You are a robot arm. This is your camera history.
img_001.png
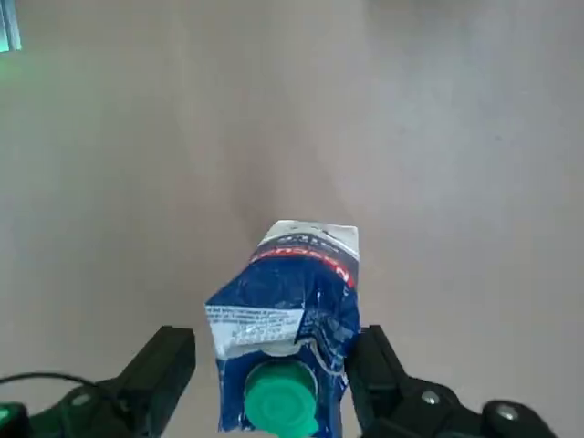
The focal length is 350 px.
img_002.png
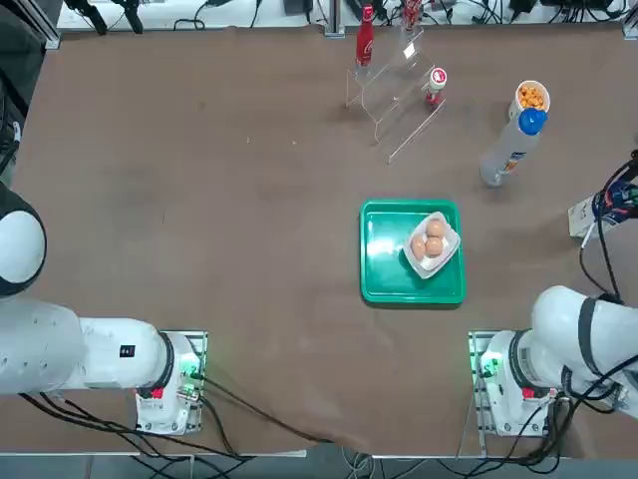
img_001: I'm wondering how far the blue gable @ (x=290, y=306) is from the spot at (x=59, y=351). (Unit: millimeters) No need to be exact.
365 millimetres
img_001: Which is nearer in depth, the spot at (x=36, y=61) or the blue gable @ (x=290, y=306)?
the blue gable @ (x=290, y=306)
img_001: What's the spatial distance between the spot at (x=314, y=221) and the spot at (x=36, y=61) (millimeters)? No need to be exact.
308 millimetres
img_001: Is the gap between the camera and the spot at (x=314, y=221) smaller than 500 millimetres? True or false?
true
